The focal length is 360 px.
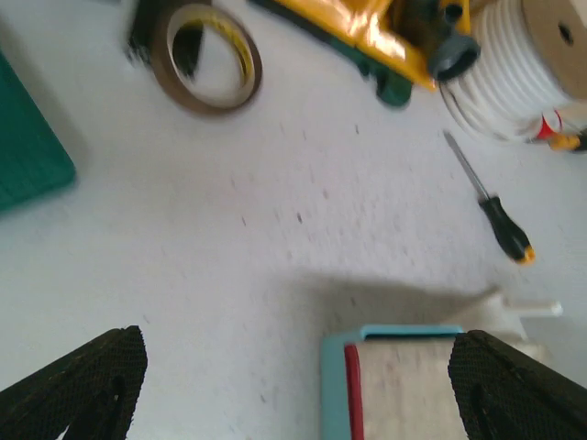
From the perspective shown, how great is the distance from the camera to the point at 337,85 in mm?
414

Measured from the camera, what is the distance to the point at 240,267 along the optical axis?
30.9cm

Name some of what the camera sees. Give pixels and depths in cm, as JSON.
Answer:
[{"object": "teal plate", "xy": [338, 385], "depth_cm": 28.8}]

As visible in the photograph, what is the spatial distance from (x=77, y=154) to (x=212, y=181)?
0.106m

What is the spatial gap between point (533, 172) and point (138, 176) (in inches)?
22.21

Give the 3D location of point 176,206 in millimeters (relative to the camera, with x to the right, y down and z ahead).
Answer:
(-103, -15, 298)

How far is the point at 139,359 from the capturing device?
9.4 cm

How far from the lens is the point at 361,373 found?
23.8cm

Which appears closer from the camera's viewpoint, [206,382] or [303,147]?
[206,382]

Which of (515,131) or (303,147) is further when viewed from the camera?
(515,131)

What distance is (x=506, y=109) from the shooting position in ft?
1.517

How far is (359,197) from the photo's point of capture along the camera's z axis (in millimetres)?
387

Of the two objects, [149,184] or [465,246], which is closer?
[149,184]

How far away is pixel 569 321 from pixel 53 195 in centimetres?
62.8

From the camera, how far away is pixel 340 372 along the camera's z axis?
287 millimetres

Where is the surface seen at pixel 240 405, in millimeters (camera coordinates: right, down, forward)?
(-46, 143, 280)

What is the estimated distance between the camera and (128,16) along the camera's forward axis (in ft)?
1.056

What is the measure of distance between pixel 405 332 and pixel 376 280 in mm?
93
